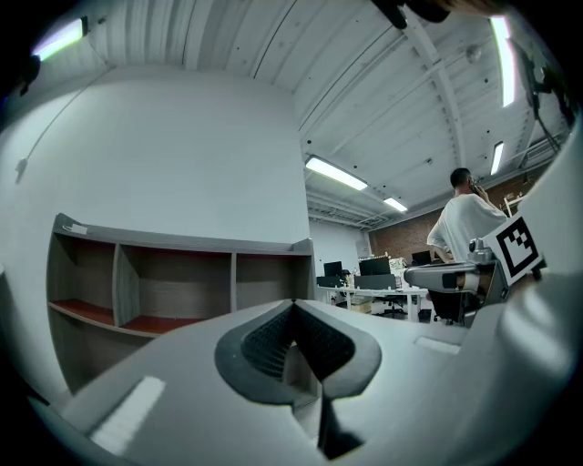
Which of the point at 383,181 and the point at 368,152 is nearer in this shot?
the point at 368,152

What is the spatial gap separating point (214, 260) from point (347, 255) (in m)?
4.802

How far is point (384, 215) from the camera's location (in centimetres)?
431.4

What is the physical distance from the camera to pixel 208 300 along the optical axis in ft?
1.189

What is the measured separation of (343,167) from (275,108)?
1828 mm

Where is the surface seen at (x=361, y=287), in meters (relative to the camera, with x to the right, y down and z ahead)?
(1.297, 1.044, 2.310)

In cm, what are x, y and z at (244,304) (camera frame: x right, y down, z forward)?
(-15.8, 24.3, 41.2)

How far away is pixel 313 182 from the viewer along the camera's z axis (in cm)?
266.5

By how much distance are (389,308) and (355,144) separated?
376.1 cm

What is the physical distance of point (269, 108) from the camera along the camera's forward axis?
0.784 meters

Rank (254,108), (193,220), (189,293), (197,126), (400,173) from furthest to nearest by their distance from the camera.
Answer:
(400,173)
(254,108)
(197,126)
(193,220)
(189,293)

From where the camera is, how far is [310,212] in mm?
3927

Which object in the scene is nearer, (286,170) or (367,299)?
(286,170)

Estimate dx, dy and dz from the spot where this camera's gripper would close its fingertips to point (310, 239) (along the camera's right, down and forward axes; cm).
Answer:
(5.5, -2.5, 35.7)

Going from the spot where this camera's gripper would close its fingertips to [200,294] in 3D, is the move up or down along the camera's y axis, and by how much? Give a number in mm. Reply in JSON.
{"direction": "down", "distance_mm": 141}

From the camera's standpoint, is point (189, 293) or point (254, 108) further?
point (254, 108)

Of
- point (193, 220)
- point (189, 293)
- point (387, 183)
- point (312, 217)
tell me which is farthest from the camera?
point (312, 217)

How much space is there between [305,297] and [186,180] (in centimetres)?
60.8

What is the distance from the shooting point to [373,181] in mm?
2660

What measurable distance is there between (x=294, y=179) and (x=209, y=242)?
1.633 feet

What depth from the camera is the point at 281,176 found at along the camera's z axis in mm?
644

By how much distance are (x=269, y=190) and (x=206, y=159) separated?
30.0 centimetres

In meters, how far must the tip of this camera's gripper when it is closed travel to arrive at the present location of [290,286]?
0.432

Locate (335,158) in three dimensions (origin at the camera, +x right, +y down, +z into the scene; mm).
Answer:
(729, -1220, 2074)

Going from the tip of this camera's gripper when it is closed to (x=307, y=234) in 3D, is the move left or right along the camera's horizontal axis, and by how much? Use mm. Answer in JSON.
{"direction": "right", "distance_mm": 63}

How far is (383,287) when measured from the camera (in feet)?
6.351

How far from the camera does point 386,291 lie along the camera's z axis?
6.008 ft
